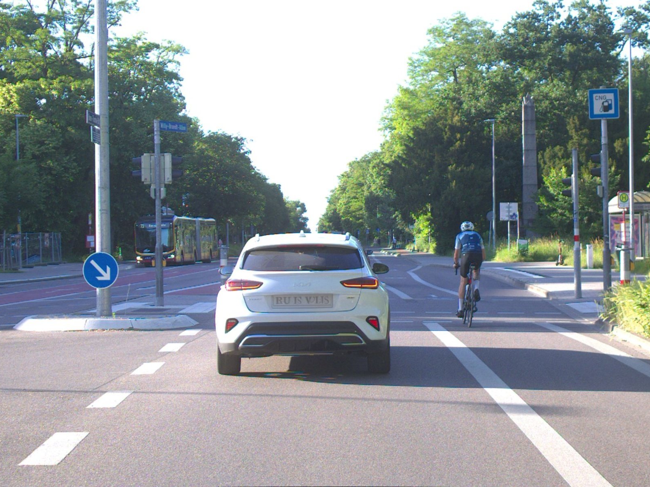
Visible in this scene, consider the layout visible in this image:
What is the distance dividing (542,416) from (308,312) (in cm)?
294

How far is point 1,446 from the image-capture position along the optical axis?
31.5 feet

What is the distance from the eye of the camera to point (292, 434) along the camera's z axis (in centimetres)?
1024

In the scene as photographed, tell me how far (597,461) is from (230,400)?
3.92 metres

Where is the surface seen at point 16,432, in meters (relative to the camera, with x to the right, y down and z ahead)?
(-2.28, 1.39, 10.27)

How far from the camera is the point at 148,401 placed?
12177mm

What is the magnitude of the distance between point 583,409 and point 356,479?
12.8 feet

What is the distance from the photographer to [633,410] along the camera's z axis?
11.7m

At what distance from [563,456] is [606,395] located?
344 centimetres

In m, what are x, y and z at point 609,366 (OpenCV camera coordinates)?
(3.10, 1.34, 15.21)

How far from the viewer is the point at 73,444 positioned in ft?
31.9

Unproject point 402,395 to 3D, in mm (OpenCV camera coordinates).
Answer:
(699, 1366, 12575)

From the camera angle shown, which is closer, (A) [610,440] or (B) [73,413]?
(A) [610,440]

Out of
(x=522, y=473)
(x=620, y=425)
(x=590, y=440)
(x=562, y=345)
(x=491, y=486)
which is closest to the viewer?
(x=491, y=486)

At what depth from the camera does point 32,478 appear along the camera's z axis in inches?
333

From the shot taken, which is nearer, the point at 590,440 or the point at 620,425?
the point at 590,440

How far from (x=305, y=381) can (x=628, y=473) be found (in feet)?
18.1

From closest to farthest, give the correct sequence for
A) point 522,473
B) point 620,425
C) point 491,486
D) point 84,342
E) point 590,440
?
point 491,486 → point 522,473 → point 590,440 → point 620,425 → point 84,342

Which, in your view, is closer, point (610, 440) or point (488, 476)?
point (488, 476)

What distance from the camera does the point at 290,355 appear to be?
13.5 m

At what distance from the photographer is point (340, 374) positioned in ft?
47.0

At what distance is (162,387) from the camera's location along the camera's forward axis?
13.4 m

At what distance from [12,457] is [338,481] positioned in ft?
7.65
